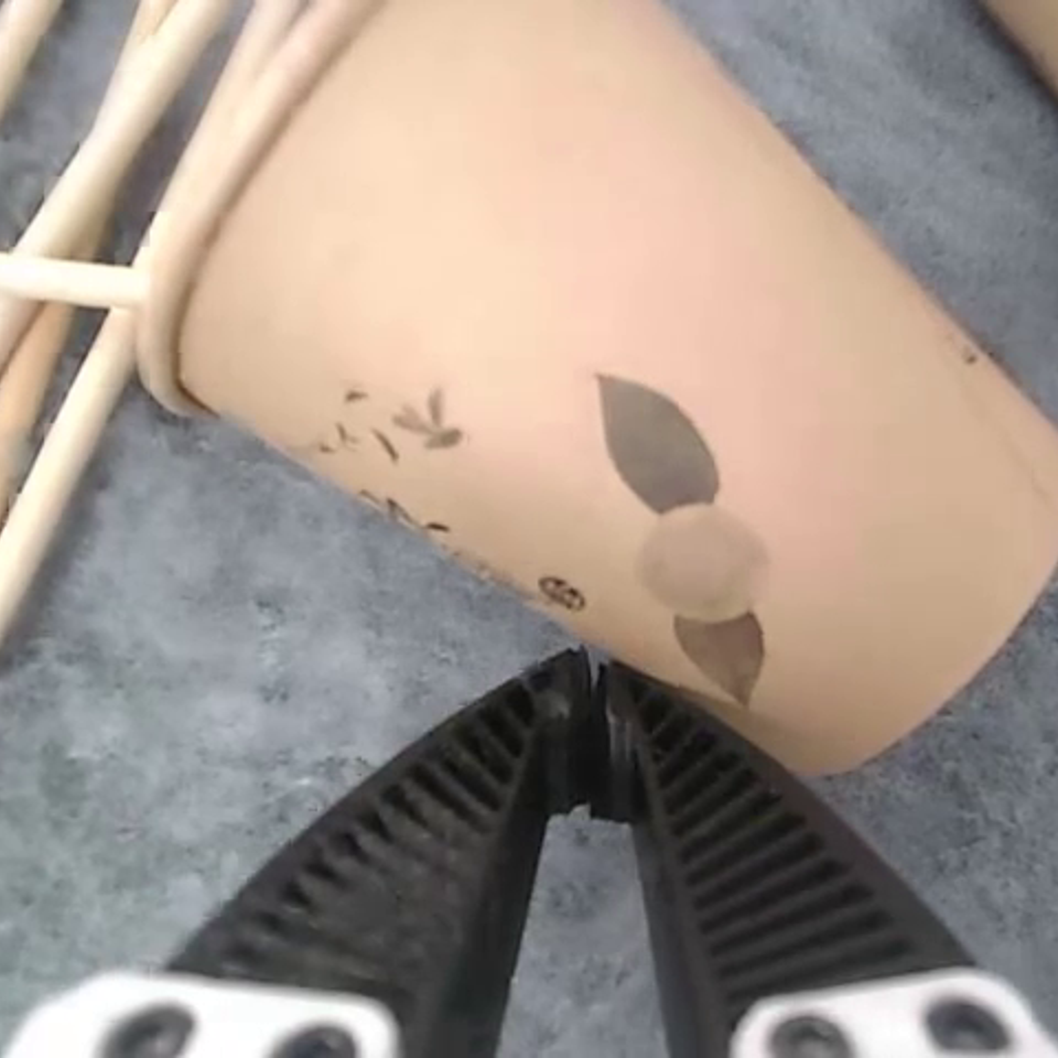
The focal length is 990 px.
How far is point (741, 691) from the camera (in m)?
0.122
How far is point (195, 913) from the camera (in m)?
0.135
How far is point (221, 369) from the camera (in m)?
0.110
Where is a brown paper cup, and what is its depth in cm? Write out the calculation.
Location: (523, 285)
Opposite edges: (289, 116), (1043, 581)
Size in pixels = √((1043 − 289)² + (581 − 116)²) = 886 px
Actual size ≈ 9.4 cm
Depth = focal length × actual size ÷ size in pixels = 990 × 9.4 ÷ 886 = 10.5 cm
